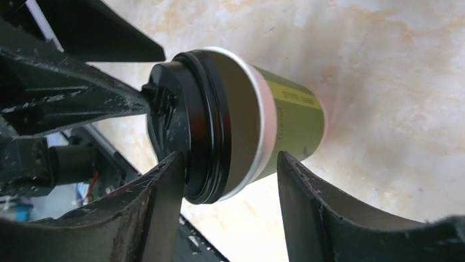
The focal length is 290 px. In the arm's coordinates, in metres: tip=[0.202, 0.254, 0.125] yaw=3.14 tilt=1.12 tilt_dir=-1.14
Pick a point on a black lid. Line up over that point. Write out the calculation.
Black lid: pixel (187, 118)
Spot straight below the gripper: (231, 155)
Offset right in the picture ~ -0.005 m
Offset up in the picture ~ 0.018 m
Picture right, in the arm's axes = (cos(yaw), sin(yaw)) = (cos(3.14), sin(3.14)) = (-1.000, 0.002)
Picture up, in the arm's axes = (-sin(yaw), cos(yaw)) = (-0.002, -1.000)
Move = offset right * picture right + offset up * picture up = -0.005 * (-1.000, 0.002) + 0.018 * (-0.002, -1.000) = (0.005, -0.018) m
Target = tip + move = (0.202, 0.254) + (0.005, -0.018) = (0.207, 0.236) m
Distance to move = sqrt(0.005**2 + (-0.018)**2) = 0.019 m
Lined up before the move (within 0.02 m)? 0.019 < 0.02, so yes
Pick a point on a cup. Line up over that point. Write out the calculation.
Cup: pixel (279, 122)
Spot straight below the gripper: (231, 155)
Offset right in the picture ~ 0.014 m
Offset up in the picture ~ 0.018 m
Picture right, in the arm's axes = (cos(yaw), sin(yaw)) = (cos(3.14), sin(3.14)) = (-1.000, 0.002)
Picture up, in the arm's axes = (-sin(yaw), cos(yaw)) = (-0.002, -1.000)
Move = offset right * picture right + offset up * picture up = 0.014 * (-1.000, 0.002) + 0.018 * (-0.002, -1.000) = (-0.014, -0.018) m
Target = tip + move = (0.202, 0.254) + (-0.014, -0.018) = (0.188, 0.236) m
Distance to move = sqrt((-0.014)**2 + (-0.018)**2) = 0.023 m
Lined up before the move (within 0.02 m)? 0.023 >= 0.02, so no
